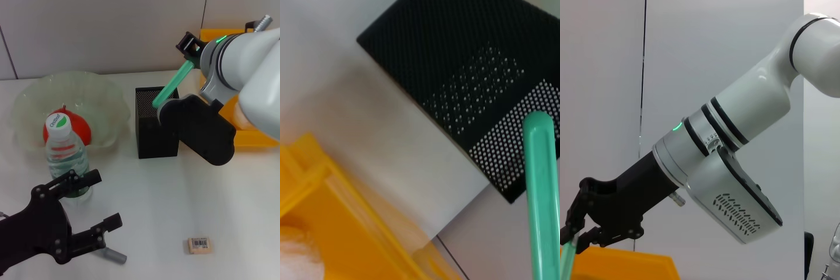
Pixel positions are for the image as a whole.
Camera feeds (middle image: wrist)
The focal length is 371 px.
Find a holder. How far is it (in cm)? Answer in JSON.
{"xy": [471, 84], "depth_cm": 16.5}
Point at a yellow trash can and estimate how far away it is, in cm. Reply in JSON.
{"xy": [336, 225], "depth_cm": 27.8}
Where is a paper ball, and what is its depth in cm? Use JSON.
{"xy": [283, 260], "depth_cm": 22.8}
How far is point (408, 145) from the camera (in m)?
0.30
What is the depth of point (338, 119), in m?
0.24
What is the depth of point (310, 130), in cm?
23.4
